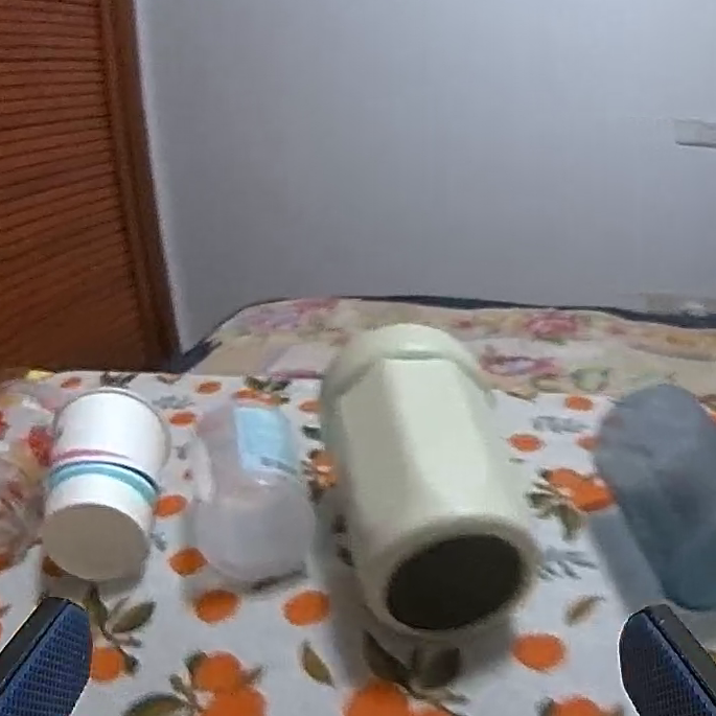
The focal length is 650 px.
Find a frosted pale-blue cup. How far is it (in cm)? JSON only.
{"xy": [254, 497], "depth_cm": 27.2}
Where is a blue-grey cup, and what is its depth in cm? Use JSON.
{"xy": [688, 502], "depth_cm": 23.6}
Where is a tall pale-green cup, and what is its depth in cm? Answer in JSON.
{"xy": [426, 481], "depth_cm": 23.2}
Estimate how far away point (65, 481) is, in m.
0.28
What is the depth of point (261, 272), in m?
2.37
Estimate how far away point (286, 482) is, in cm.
27.8
